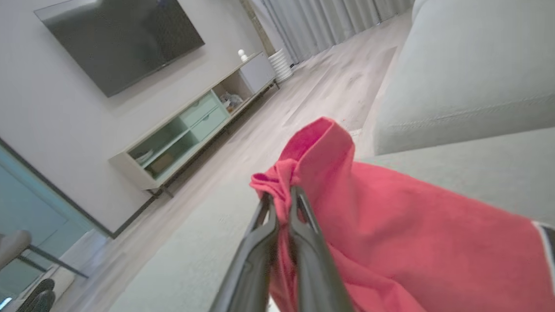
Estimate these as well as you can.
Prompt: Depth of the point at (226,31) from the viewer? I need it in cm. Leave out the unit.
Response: 305.2

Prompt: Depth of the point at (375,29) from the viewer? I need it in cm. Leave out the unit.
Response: 286.4

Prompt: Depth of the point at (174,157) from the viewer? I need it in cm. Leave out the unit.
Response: 218.7

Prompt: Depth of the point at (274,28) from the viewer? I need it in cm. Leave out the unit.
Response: 371.9

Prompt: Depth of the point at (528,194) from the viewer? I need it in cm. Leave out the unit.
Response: 18.6

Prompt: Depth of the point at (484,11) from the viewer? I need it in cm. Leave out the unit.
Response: 58.1

